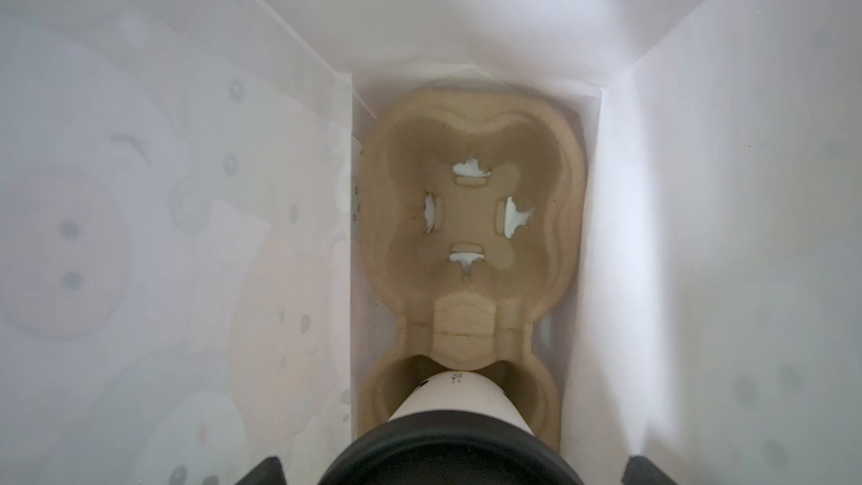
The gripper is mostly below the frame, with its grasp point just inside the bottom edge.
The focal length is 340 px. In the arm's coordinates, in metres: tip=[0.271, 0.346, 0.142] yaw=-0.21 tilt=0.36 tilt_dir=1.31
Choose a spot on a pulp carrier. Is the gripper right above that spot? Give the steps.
Pulp carrier: at (474, 219)
Going straight down, the gripper lands at: (454, 380)
Error right in the image: about 0.010 m
Error up in the image: about 0.071 m
Image right, in the arm's axes = (cos(yaw), sin(yaw)) = (cos(-0.21), sin(-0.21)) = (0.978, -0.208)
Image up, in the arm's axes = (-sin(yaw), cos(yaw)) = (0.208, 0.978)
Move = error right * image right + error up * image up = 0.010 * (0.978, -0.208) + 0.071 * (0.208, 0.978) = (0.025, 0.067) m
Target = tip + move = (0.271, 0.346) + (0.025, 0.067) = (0.296, 0.413) m
Distance to move = sqrt(0.025^2 + 0.067^2) = 0.072 m
Lined up (within 0.02 m)? 0.072 >= 0.02, so no
